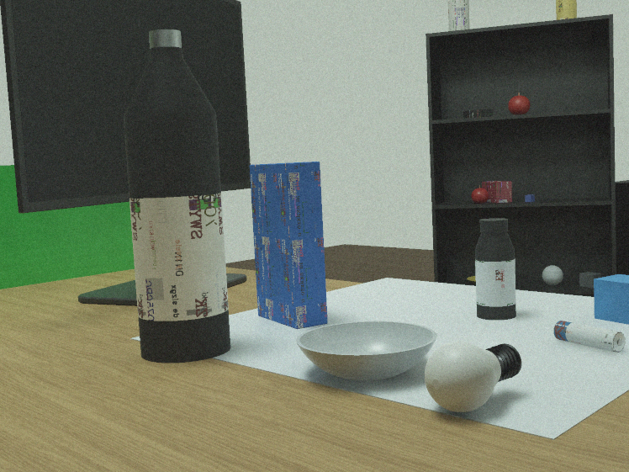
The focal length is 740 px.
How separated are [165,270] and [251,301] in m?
0.313

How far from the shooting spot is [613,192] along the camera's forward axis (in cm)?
249.9

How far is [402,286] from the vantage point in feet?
3.418

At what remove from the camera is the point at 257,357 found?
27.63 inches

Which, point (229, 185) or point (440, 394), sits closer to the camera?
point (440, 394)

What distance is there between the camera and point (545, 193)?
2762 millimetres

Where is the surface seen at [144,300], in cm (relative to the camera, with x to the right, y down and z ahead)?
(-16.1, 6.1, 70.3)

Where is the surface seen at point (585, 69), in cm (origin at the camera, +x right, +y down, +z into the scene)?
(98.1, -60.2, 266.7)

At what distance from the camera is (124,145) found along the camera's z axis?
3.332 ft

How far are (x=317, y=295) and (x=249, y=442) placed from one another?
1.115ft

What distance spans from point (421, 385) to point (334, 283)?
0.514m

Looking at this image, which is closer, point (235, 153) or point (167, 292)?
point (167, 292)

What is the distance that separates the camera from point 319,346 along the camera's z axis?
2.173 ft

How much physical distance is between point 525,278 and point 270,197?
2.175m

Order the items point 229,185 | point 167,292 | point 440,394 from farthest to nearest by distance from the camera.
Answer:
1. point 229,185
2. point 167,292
3. point 440,394

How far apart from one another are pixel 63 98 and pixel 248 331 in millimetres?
374

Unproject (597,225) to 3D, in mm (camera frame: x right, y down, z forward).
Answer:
(1040, -37, 2714)

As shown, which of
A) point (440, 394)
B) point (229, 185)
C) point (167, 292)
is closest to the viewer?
point (440, 394)

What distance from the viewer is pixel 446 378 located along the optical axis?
1.655 ft

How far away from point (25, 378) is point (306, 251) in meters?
0.307

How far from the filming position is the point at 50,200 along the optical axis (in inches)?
35.23

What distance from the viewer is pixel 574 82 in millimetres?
2685
